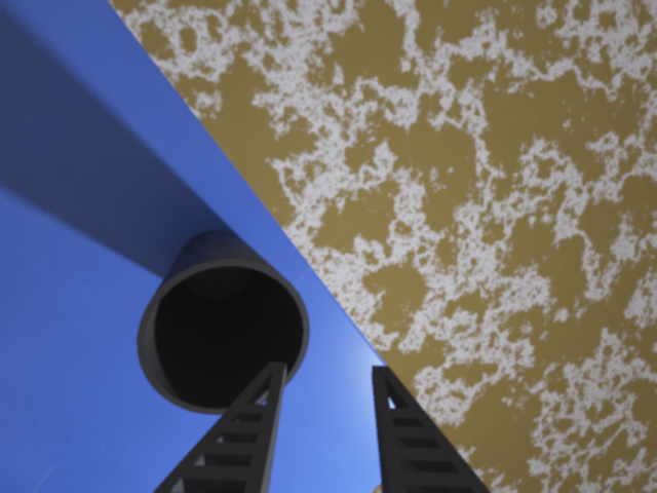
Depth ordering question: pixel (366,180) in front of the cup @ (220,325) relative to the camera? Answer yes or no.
No

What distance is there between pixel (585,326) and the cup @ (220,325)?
164 cm

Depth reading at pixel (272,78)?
103 cm

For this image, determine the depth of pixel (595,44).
127 cm

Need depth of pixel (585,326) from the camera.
154 cm

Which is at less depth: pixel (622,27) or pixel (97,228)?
Pixel (97,228)

